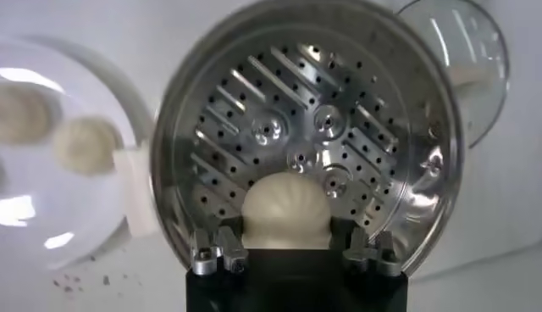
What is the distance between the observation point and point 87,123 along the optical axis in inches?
14.46

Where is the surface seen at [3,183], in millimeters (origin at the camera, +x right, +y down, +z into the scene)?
(-356, 35, 362)

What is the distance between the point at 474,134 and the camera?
19.68 inches

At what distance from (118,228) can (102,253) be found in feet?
0.149

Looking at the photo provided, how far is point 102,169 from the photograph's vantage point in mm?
379

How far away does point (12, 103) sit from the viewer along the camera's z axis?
1.156ft

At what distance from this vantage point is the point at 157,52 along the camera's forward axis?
0.378 metres

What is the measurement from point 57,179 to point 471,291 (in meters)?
0.681

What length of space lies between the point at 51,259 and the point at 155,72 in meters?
0.303

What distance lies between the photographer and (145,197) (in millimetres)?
398

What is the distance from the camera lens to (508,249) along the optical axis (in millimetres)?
565

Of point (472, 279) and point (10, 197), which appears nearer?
point (10, 197)

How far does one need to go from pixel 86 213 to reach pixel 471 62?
660 mm

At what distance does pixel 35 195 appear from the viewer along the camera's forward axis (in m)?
0.370

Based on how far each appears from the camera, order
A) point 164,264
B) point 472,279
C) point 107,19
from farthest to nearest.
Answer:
point 472,279, point 164,264, point 107,19

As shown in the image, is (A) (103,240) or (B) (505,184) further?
(B) (505,184)

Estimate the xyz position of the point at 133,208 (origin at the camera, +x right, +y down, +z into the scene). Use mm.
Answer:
(-203, 74, 398)

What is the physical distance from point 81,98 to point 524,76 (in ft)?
2.404

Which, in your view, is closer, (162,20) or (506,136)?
(162,20)

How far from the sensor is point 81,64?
35.9 centimetres

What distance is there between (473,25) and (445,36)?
5.7cm

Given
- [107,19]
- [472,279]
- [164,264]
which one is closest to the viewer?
[107,19]

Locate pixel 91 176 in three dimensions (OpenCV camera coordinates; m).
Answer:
(-0.252, 0.027, 0.380)
